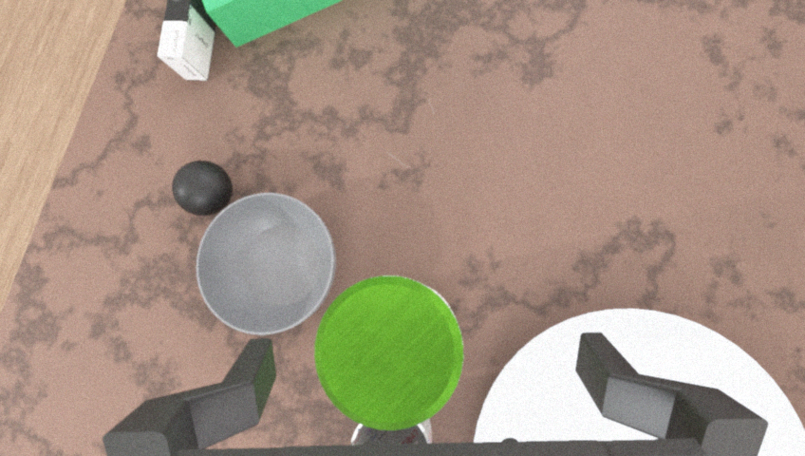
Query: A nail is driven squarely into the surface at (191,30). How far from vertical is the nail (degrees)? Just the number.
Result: 90
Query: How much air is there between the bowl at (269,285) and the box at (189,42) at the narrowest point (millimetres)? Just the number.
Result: 115
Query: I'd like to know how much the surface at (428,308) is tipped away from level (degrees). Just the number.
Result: 1
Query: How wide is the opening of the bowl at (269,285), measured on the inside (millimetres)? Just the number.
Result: 90
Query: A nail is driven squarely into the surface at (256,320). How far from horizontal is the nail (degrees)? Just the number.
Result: 32
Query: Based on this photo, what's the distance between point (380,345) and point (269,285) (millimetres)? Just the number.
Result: 155
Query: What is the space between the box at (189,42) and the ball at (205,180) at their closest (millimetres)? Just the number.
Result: 73
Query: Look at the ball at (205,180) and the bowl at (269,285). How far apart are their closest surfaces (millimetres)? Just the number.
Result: 12
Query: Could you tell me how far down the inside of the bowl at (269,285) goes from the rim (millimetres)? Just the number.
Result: 31
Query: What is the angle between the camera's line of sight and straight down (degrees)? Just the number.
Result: 10
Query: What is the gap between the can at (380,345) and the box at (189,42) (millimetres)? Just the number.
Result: 216
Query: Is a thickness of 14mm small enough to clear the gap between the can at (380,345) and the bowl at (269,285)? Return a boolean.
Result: True
